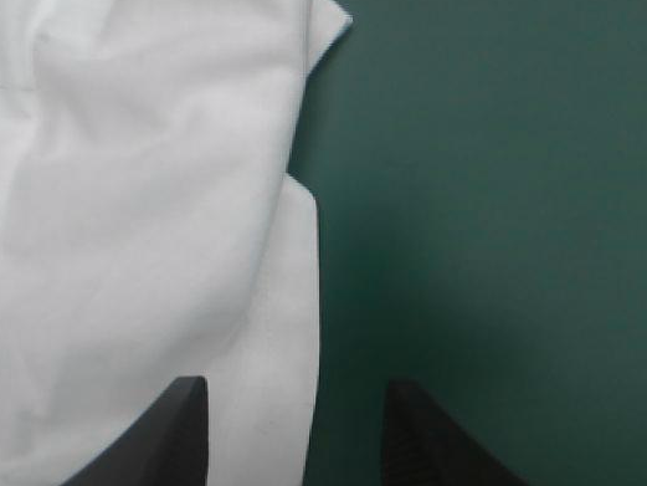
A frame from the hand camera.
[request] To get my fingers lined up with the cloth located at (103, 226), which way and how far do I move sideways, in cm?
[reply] 5.5 cm left
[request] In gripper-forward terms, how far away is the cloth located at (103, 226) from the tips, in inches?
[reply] around 2.7 in
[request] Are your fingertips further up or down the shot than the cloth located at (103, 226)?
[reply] down
